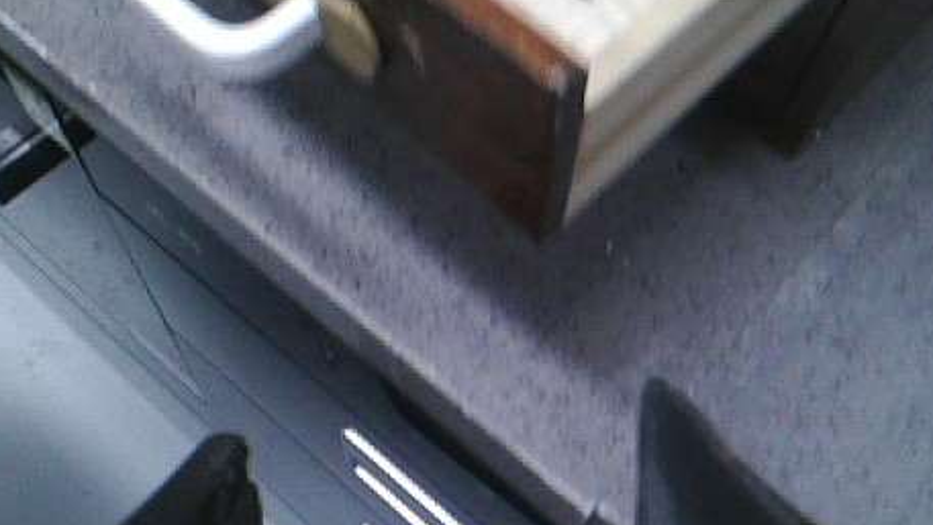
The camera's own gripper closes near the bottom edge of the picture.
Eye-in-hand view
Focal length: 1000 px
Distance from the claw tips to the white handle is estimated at 165 mm.
